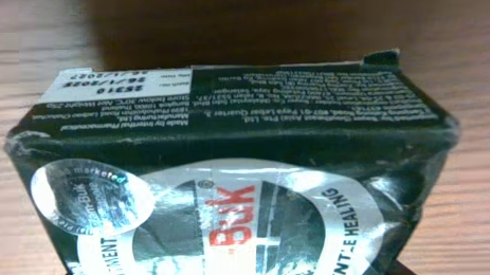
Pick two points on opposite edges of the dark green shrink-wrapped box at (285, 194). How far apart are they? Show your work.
Real span: about 6.1 cm
Opposite edges: (37, 208), (431, 186)
Span in pixels = sqrt((431 - 37)^2 + (208 - 186)^2) = 395 px
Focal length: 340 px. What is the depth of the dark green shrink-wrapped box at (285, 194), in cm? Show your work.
Depth = focal length * real span / span in pixels = 340 * 6.1 / 395 = 5.3 cm
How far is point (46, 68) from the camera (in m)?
0.08
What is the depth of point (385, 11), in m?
0.07
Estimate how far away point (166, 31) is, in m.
0.07
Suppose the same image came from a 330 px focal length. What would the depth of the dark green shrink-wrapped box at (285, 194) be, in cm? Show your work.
Depth = focal length * real span / span in pixels = 330 * 6.1 / 395 = 5.1 cm
